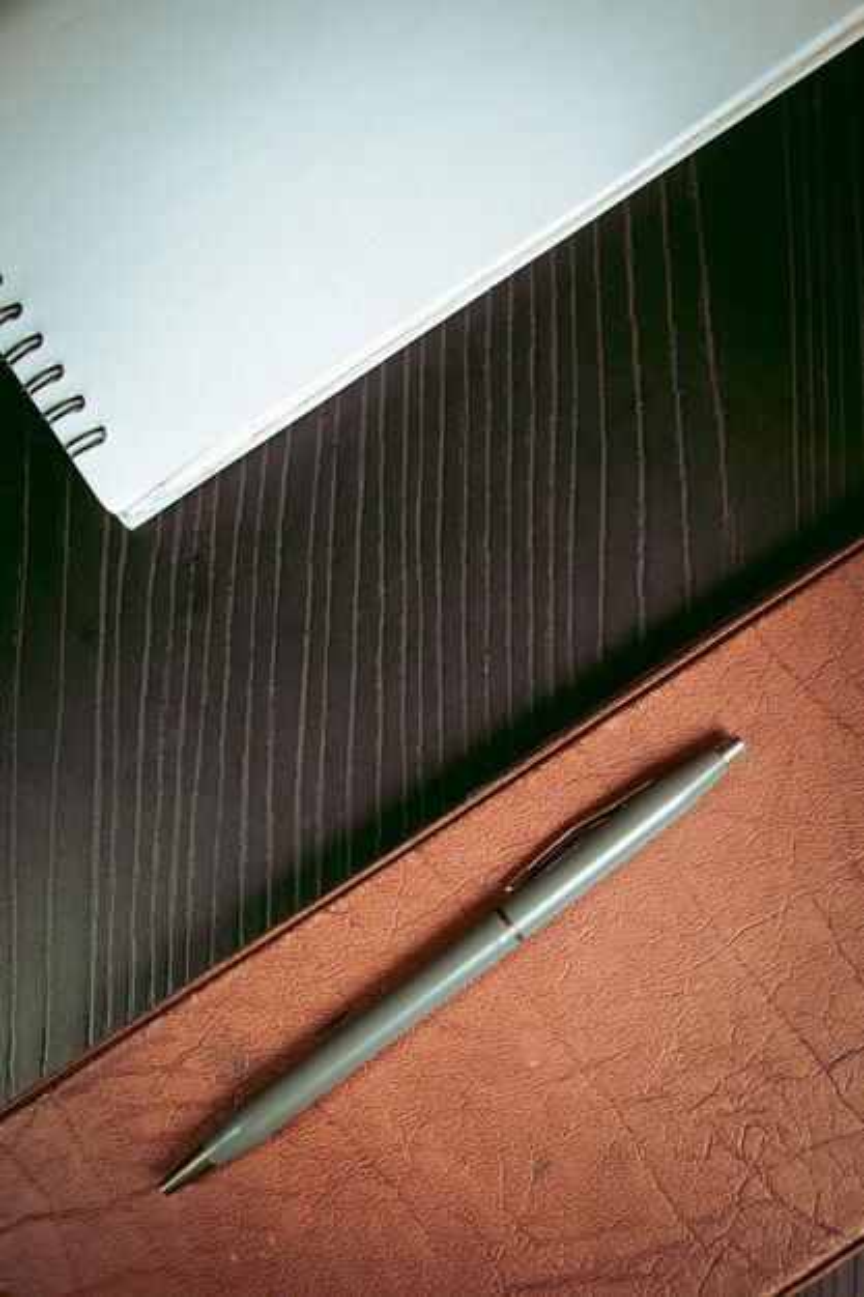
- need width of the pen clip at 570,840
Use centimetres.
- Roughly 0.3 centimetres
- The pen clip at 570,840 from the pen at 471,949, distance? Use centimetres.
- Roughly 2.8 centimetres
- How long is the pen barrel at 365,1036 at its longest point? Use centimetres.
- Roughly 7.0 centimetres
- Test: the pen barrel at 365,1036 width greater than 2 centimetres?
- No
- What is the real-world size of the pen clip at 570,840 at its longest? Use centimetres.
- Roughly 3.4 centimetres
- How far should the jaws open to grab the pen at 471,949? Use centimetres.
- Roughly 0.8 centimetres
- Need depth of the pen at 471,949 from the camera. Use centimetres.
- Roughly 28.7 centimetres
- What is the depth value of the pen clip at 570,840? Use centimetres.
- Roughly 29.3 centimetres
